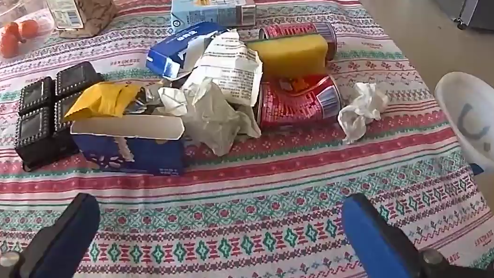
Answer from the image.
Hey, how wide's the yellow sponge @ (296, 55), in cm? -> 4.4 cm, roughly.
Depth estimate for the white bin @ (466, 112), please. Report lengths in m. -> I'd estimate 0.387 m.
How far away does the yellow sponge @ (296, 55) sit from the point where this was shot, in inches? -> 11.1 in or so.
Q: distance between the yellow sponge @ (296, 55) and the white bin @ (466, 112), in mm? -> I get 392 mm.
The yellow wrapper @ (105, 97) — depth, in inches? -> 8.9 in or so.
